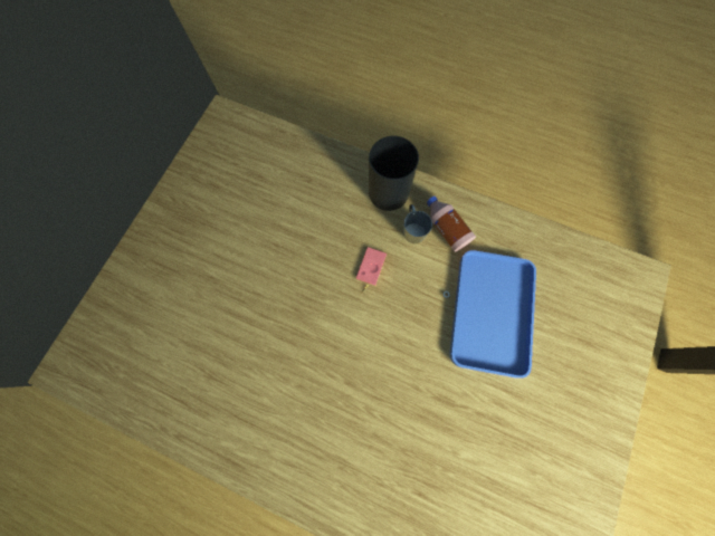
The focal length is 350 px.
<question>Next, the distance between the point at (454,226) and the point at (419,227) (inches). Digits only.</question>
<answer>4.2</answer>
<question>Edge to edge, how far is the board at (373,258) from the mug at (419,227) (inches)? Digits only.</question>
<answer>2.7</answer>
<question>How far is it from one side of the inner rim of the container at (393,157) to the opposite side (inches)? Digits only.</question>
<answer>4.6</answer>
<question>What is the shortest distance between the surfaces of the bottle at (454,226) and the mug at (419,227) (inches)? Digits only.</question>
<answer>0.7</answer>
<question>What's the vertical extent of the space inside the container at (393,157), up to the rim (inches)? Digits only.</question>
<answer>7.0</answer>
